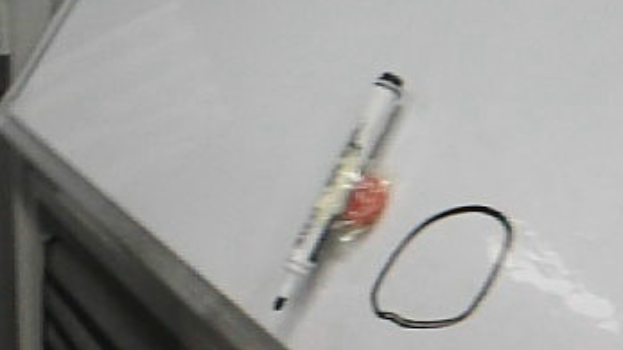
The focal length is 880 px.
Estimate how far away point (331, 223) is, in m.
0.470
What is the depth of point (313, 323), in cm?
46.8
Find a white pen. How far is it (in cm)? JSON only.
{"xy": [370, 128], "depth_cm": 47.6}
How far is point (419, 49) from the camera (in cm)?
48.6
